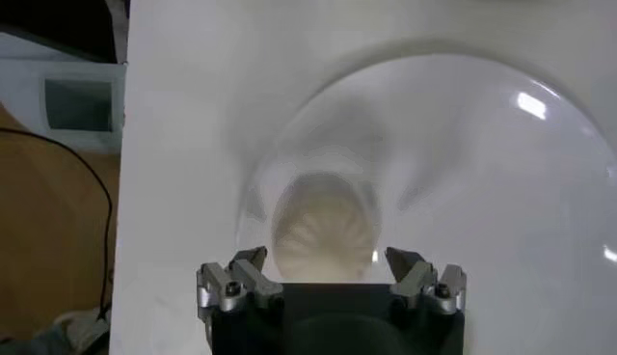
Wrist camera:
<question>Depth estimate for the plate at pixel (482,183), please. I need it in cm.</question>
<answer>About 26.9 cm.</answer>
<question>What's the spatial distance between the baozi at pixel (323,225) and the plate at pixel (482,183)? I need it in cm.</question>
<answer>About 14.7 cm.</answer>
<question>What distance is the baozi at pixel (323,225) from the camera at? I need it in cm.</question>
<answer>About 22.6 cm.</answer>
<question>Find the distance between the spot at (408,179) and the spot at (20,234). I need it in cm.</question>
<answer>About 126.7 cm.</answer>
